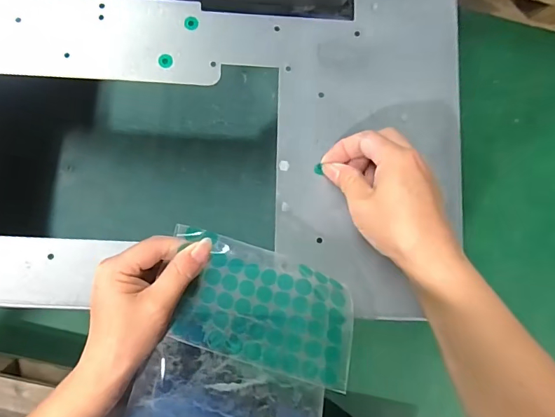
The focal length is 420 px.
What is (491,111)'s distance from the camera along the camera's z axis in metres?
1.403

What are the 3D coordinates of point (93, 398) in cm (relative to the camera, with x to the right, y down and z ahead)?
(-11.4, 11.7, 25.1)

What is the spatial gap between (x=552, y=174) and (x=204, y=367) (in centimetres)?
138.2

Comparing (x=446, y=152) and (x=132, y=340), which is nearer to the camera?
(x=132, y=340)

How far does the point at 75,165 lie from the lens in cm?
43.0

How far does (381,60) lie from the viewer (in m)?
0.375

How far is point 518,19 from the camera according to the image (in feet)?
4.551

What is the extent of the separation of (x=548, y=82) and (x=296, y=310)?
4.501 ft

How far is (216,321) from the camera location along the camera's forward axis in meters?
0.292

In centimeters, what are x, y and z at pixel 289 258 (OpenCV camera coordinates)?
(0.6, 3.9, 35.0)

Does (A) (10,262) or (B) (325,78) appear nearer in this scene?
(A) (10,262)

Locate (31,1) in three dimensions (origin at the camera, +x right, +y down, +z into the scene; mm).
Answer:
(-202, -170, 304)

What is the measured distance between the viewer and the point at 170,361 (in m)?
0.282

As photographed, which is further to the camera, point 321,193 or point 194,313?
point 321,193

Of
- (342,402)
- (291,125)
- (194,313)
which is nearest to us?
(194,313)

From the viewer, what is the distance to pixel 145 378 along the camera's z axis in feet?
0.944

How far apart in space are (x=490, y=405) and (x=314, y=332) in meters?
0.102

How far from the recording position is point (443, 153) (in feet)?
1.245

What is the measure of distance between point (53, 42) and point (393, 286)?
1.100ft

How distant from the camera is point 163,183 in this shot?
46.6 cm

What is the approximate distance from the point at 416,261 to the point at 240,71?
0.301 meters

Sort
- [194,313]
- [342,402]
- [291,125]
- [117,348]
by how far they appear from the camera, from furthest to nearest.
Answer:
[342,402] > [291,125] > [194,313] > [117,348]

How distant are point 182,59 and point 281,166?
0.120 metres
